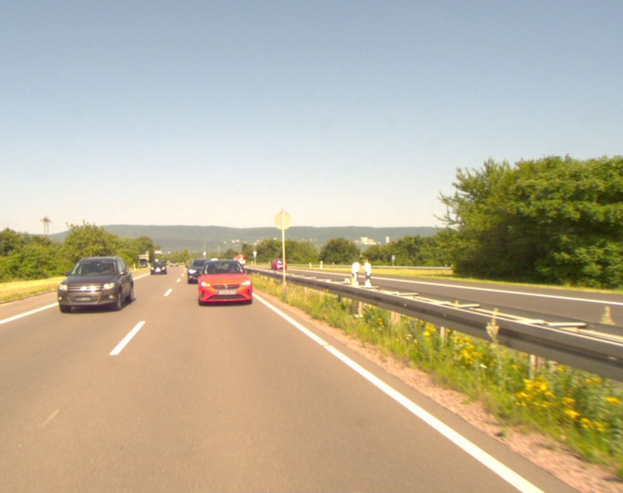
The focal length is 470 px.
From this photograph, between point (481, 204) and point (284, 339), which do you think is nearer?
point (284, 339)

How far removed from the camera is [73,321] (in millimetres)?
11470

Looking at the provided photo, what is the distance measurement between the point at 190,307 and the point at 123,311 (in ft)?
7.28

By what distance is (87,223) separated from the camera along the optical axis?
67.0m

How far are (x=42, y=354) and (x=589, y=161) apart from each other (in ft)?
112

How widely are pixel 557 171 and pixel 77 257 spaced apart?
59691mm

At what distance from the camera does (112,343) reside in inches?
335

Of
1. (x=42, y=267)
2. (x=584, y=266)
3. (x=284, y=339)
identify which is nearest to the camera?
(x=284, y=339)

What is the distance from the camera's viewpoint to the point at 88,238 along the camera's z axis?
6570cm

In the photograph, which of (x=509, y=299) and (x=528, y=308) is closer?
(x=528, y=308)

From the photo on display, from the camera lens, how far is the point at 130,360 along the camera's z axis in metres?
7.17

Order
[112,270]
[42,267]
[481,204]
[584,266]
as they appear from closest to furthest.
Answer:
[112,270] < [584,266] < [481,204] < [42,267]

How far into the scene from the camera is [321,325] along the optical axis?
11119 mm

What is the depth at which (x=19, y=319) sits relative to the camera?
1198 centimetres

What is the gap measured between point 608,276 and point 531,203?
492 centimetres

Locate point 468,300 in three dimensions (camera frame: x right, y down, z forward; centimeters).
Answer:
(549, 207, 1950)

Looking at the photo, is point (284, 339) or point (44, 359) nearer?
point (44, 359)

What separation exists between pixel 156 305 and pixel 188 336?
6682 millimetres

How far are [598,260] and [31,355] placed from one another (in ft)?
86.6

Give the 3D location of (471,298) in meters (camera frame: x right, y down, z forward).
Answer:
(5.76, 2.07, 20.05)

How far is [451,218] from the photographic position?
49178 mm

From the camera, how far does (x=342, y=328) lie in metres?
10.0

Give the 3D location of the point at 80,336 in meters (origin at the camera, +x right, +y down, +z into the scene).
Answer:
(-5.03, 1.96, 9.13)
